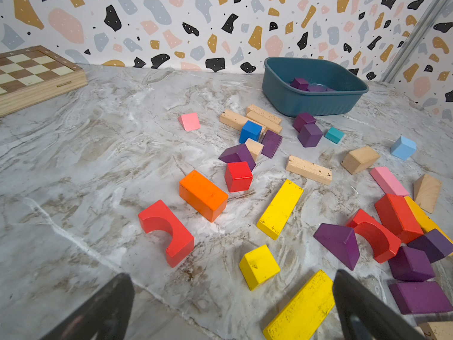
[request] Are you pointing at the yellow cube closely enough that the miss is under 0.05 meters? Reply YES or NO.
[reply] NO
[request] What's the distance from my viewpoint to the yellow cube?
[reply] Around 0.197 meters.
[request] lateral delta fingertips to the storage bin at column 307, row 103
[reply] Just about 0.156 meters right.
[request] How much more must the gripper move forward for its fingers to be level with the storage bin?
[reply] About 0.374 meters, forward only.
